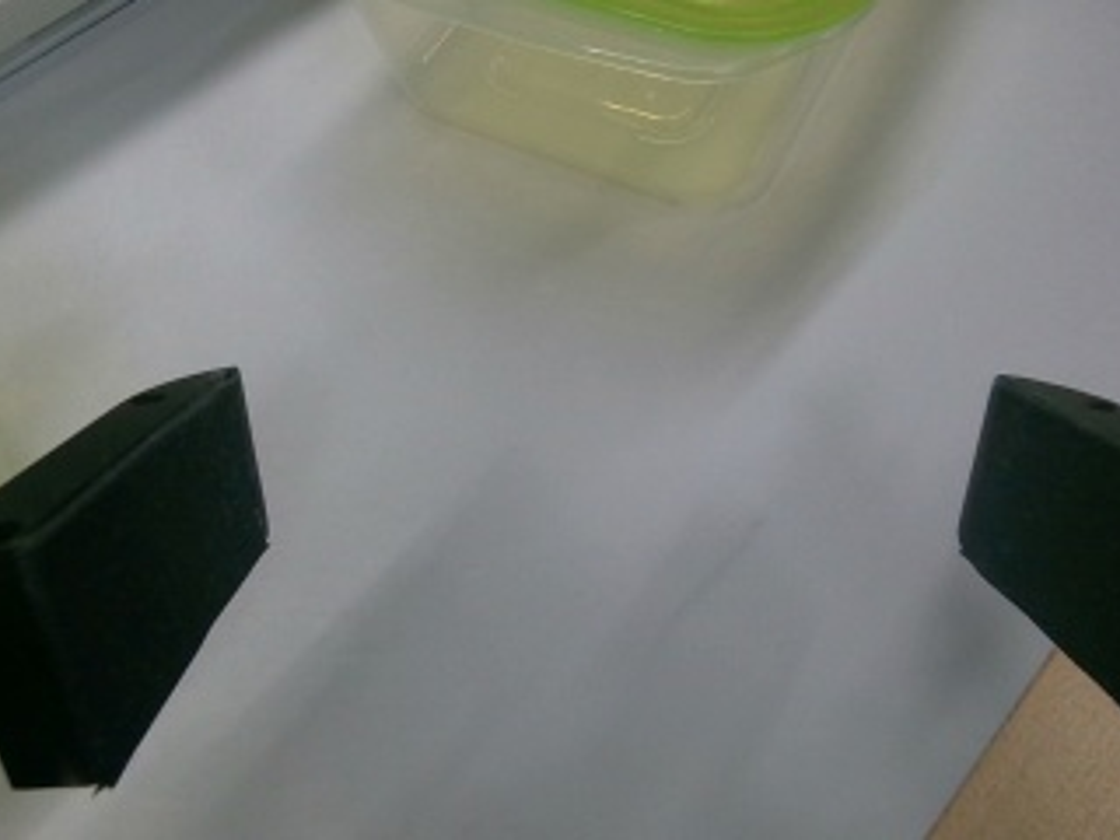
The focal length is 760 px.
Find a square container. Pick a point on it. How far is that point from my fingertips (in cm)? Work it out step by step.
Where the fingertips would meet: pixel (628, 434), depth ≈ 11.2 cm
Square container: pixel (642, 89), depth ≈ 17.3 cm
Ahead = object depth − fingertip depth = 17.3 − 11.2 = 6.1 cm
Right of the fingertips ≈ 0.9 cm
Down from the fingertips ≈ -7.8 cm
Straight-line distance = √(ahead² + right² + down²) = √(6.1² + 0.9² + (-7.8)²) = 9.9 cm
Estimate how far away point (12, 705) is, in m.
0.062
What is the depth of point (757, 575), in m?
0.124
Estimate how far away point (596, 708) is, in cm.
11.6
